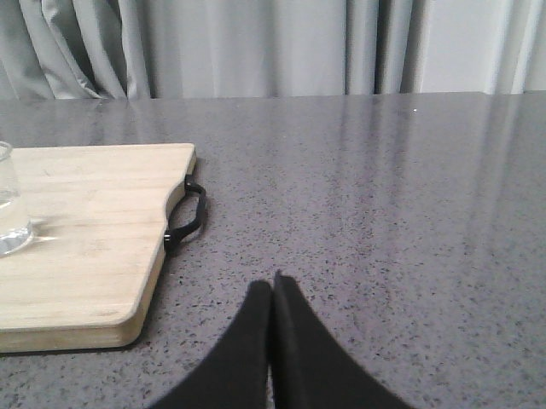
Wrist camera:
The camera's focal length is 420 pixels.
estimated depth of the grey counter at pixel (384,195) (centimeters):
36.7
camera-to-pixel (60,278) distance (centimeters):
23.2
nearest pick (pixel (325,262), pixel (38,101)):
pixel (325,262)
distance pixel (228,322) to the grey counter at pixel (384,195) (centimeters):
19.9
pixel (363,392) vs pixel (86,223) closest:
pixel (363,392)
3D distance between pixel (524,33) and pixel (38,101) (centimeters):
82.4
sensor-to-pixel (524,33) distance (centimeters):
69.2
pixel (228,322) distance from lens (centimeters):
22.3
